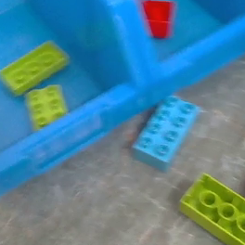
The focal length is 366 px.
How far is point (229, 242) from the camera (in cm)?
27.4
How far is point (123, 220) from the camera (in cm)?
29.8
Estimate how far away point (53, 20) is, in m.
0.375
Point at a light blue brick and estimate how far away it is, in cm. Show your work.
Pixel: (167, 132)
Edges: (146, 162), (182, 100)
Apparent size = √((182 − 146)² + (162 − 100)²) = 72 px
True size ≈ 6.6 cm
Distance = focal length × true size / apparent size = 366 × 6.6 / 72 = 33.5 cm
